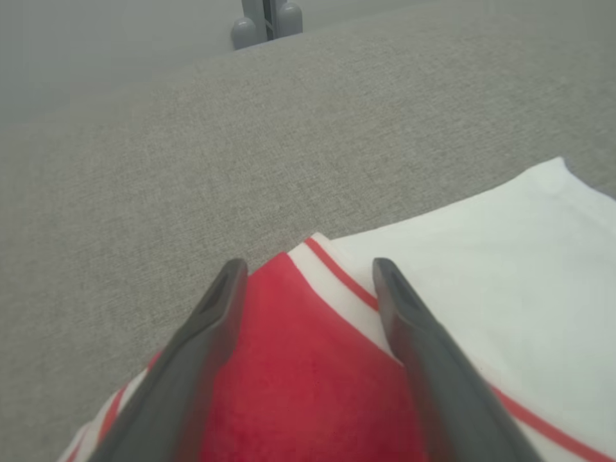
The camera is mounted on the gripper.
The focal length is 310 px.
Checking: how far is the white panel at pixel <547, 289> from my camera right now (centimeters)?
11.2 centimeters
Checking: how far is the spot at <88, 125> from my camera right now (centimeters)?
17.8 centimeters
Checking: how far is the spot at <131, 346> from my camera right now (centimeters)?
11.1 centimeters
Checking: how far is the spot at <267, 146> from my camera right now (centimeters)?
15.9 centimeters
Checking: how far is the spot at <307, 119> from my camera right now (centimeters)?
16.9 centimeters
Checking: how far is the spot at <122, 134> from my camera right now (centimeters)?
17.1 centimeters
